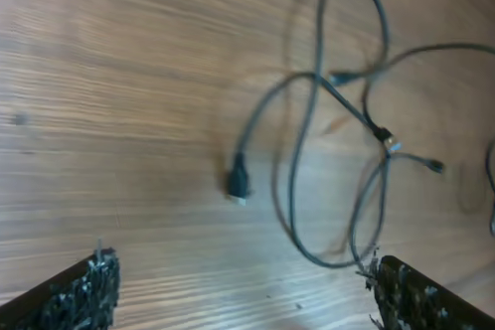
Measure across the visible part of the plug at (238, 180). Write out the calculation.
True span ≈ 5.0 cm
Opposite edges: (238, 153), (238, 203)
Span in the image = 203 − 153 = 50 px
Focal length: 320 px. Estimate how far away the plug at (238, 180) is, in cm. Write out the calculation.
Depth = focal length × true span ÷ span in the image = 320 × 5.0 ÷ 50 = 32.0 cm
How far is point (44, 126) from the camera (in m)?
0.23
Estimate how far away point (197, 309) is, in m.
0.32
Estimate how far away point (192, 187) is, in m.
0.30
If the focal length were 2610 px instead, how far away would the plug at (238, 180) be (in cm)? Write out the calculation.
Depth = focal length × true span ÷ span in the image = 2610 × 5.0 ÷ 50 = 261.0 cm
